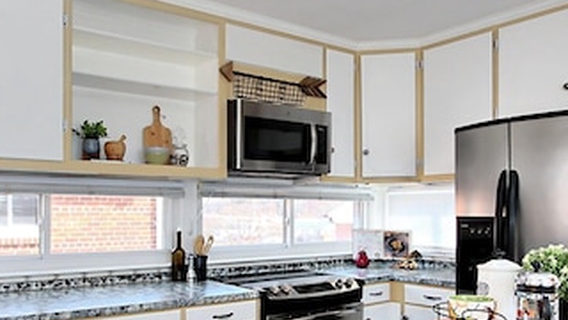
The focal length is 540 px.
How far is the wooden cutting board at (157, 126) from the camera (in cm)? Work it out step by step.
Opposite edges: (157, 105), (157, 147)
Physical size ~ 25.4 cm
Apparent size = 147 - 105 = 42 px
Distance = focal length * physical size / apparent size = 540 * 25.4 / 42 = 326.6 cm
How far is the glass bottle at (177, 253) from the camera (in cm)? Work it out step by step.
Opposite edges: (179, 230), (178, 281)
Physical size ~ 31.8 cm
Apparent size = sqrt((179 - 178)**2 + (281 - 230)**2) = 51 px
Distance = focal length * physical size / apparent size = 540 * 31.8 / 51 = 336.7 cm
